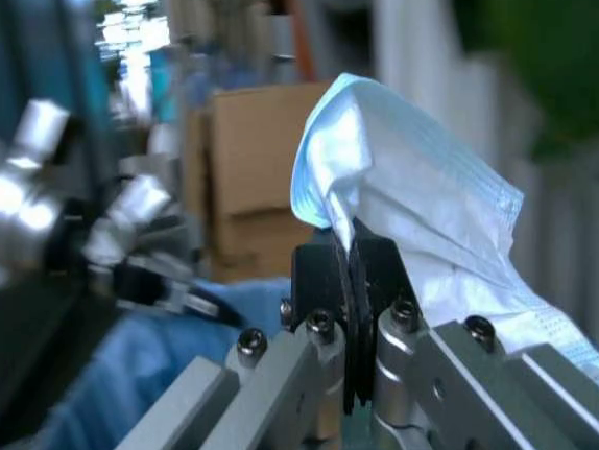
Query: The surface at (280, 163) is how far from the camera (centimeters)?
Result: About 66.4 cm.
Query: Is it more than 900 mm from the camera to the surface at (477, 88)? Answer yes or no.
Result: No.
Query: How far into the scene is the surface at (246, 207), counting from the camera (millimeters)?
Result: About 649 mm.
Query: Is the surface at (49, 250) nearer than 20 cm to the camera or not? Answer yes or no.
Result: No.
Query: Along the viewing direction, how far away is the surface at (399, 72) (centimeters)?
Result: About 58.2 cm.
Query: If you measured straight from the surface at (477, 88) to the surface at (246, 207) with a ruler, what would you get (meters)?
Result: About 0.411 m.
